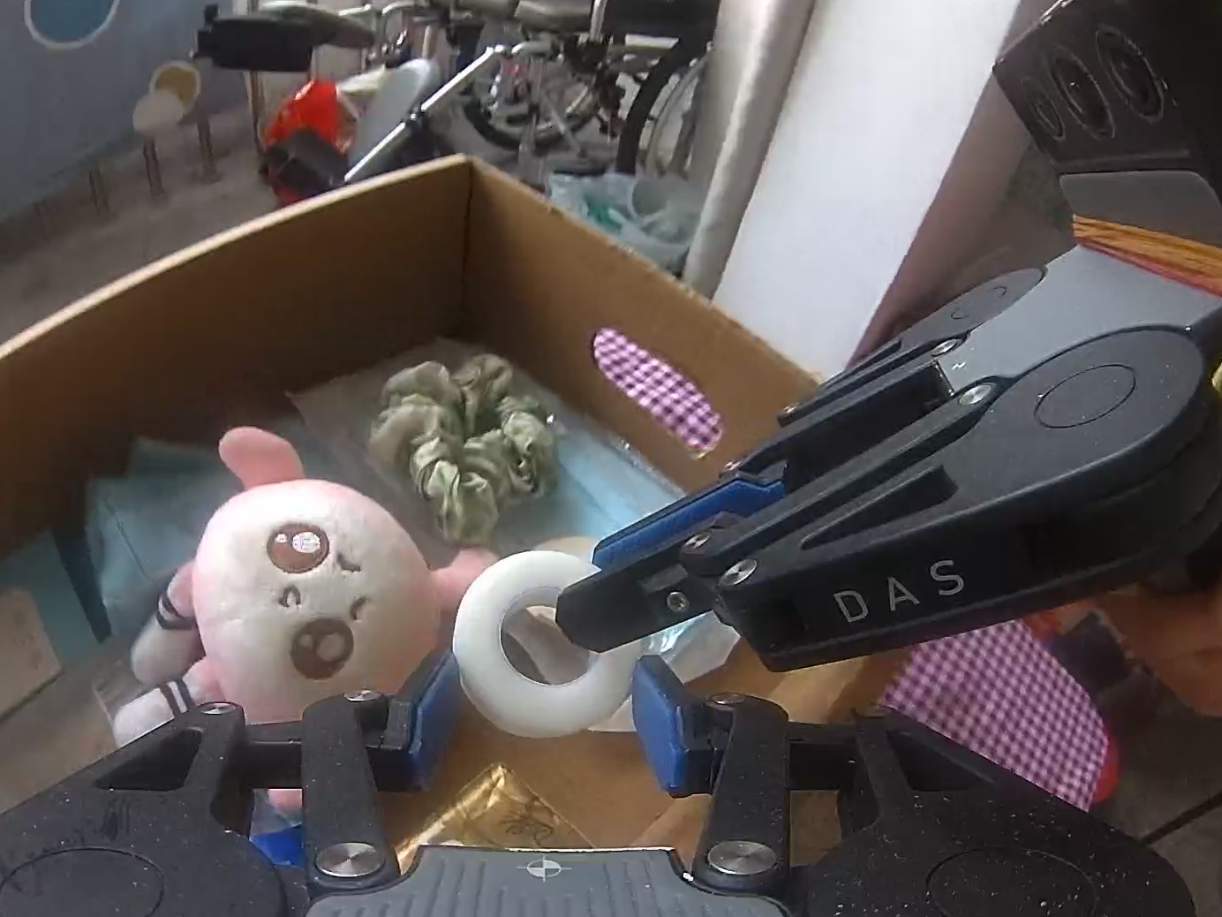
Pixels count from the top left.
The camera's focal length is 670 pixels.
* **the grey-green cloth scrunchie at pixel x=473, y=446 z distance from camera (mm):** 265
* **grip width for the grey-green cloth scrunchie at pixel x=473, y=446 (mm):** 69
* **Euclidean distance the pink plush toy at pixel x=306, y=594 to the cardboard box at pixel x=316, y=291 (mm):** 160
